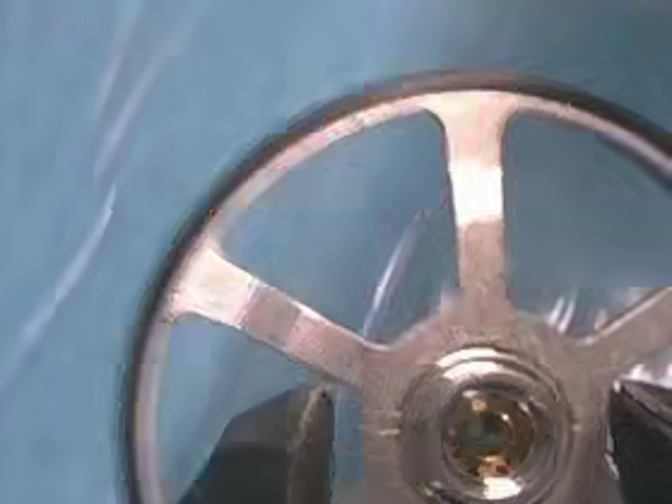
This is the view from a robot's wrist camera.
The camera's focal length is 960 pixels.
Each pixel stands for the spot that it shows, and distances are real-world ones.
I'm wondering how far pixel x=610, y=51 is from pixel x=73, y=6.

4.4in

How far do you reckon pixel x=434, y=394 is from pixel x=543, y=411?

0.5in

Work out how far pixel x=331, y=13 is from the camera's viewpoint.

7.8in

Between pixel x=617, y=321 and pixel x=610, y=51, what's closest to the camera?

Pixel x=617, y=321

